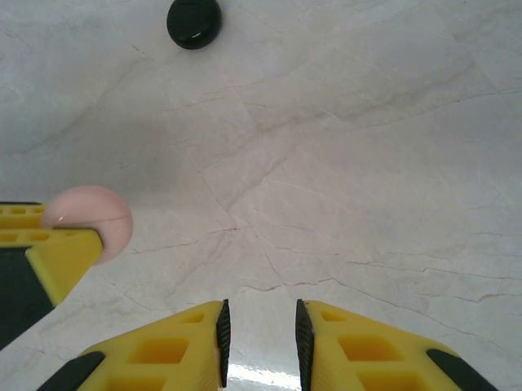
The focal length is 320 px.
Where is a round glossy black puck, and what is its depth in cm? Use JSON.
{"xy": [194, 22], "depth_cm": 26.3}
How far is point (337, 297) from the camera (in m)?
0.226
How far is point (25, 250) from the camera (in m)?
0.149
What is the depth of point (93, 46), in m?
0.324
